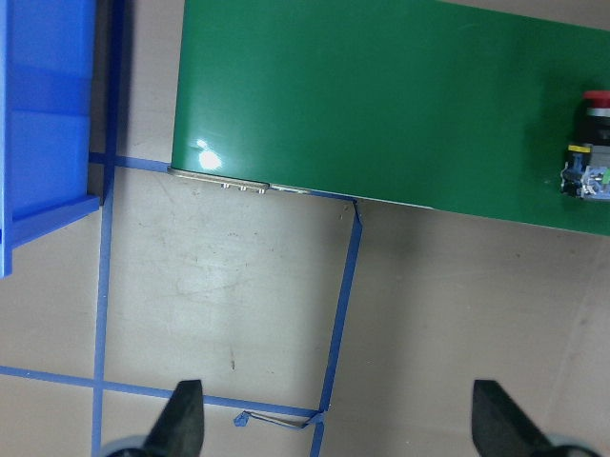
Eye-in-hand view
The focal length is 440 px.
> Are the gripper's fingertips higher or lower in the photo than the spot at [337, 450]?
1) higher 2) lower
1
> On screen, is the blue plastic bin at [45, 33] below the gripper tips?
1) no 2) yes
1
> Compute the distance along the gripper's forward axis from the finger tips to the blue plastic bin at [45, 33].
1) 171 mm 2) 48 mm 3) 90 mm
1
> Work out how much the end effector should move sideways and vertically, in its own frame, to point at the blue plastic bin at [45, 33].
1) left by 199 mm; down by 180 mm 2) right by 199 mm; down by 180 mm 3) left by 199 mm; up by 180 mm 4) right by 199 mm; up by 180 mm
3
